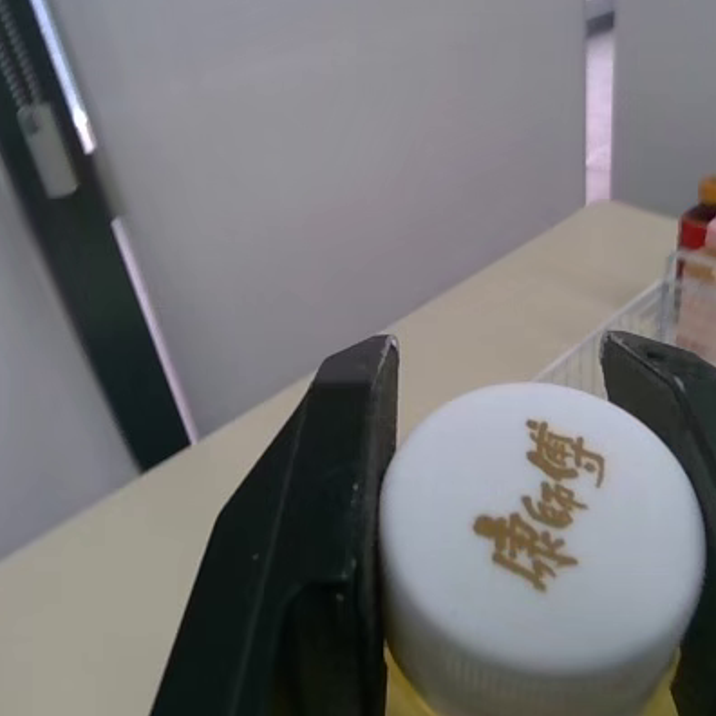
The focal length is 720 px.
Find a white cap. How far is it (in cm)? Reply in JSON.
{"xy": [543, 548], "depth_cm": 6.4}
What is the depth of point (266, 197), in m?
0.768
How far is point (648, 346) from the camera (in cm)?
8.7
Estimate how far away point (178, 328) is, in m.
0.754
